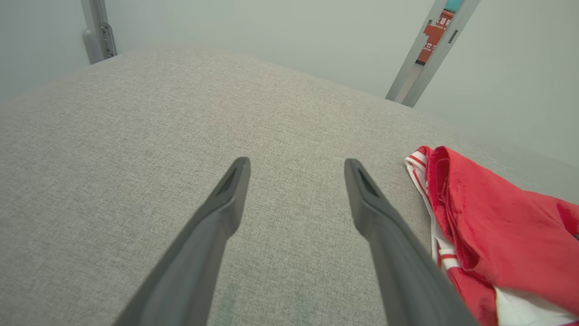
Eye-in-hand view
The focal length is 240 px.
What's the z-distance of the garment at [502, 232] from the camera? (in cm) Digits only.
19.8

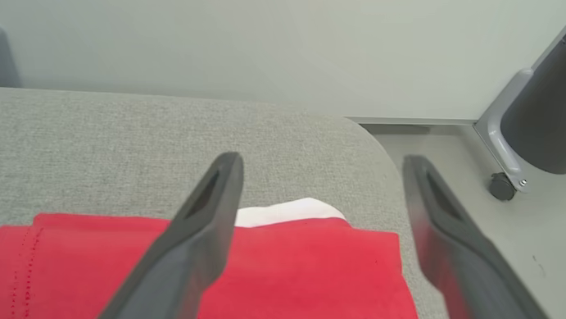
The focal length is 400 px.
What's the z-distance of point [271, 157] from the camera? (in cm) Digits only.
34.2

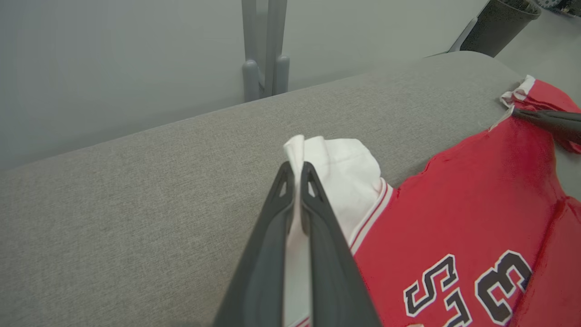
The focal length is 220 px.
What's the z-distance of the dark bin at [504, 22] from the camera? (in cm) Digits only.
89.1

